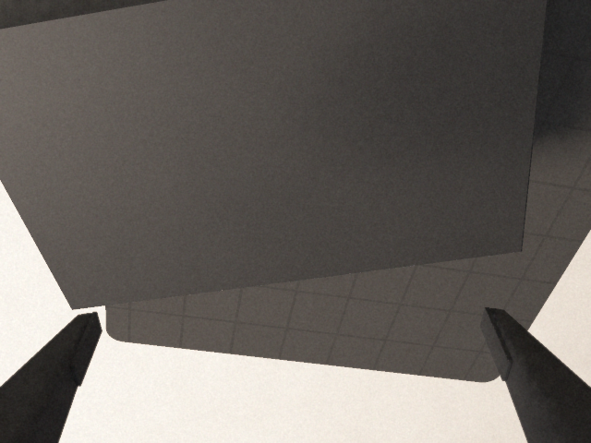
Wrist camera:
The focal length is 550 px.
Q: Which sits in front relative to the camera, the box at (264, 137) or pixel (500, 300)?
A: box at (264, 137)
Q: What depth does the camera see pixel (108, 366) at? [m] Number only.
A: 0.399
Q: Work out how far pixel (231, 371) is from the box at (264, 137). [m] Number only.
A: 0.249
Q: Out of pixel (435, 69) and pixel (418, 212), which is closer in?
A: pixel (435, 69)
